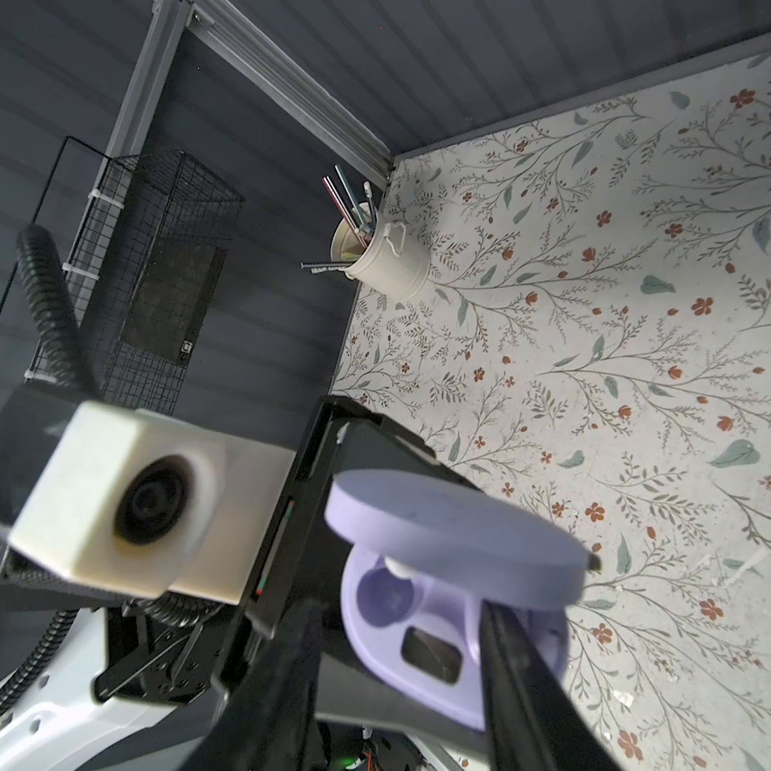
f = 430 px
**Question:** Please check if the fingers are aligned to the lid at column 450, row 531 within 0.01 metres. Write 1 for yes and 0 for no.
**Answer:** 0

